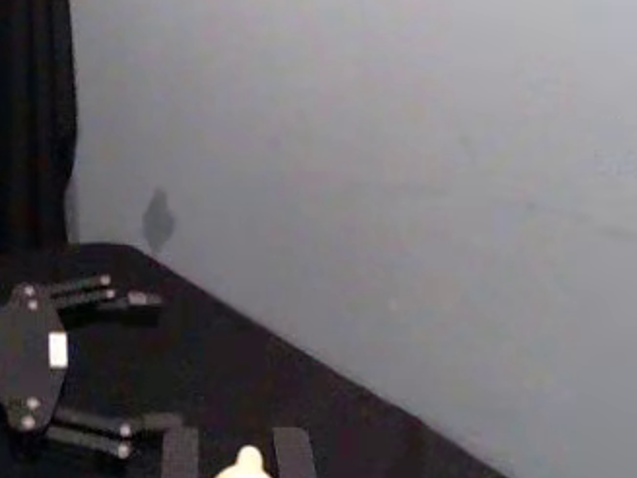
<question>What distance is pixel x=313, y=422 from the camera at?
a: 21.8 inches
b: 13.1 inches</question>
<answer>a</answer>
<question>Need the farther of pixel x=333, y=304 and pixel x=12, y=65 from the camera.
a: pixel x=12, y=65
b: pixel x=333, y=304</question>
<answer>a</answer>
<question>Next: depth of pixel x=187, y=278 minus depth of pixel x=317, y=32.
a: 7.7 inches
b: 22.2 inches
c: 13.1 inches</question>
<answer>a</answer>
<question>Checking: how far is pixel x=286, y=24 from my camera right now?
a: 36.7 inches
b: 24.1 inches</question>
<answer>b</answer>
<question>How far away does pixel x=164, y=127 sit from the point where this was shot?
a: 12.9 inches
b: 46.7 inches
c: 19.8 inches
d: 30.4 inches</question>
<answer>d</answer>
<question>I'm wondering how far pixel x=12, y=65 is from pixel x=187, y=278.
a: 22.3 inches
b: 36.9 inches
c: 13.5 inches
d: 60.9 inches</question>
<answer>c</answer>
<question>Find the real distance, not the image one, between pixel x=286, y=24 and pixel x=313, y=422.
a: 6.6 inches
b: 12.2 inches</question>
<answer>b</answer>
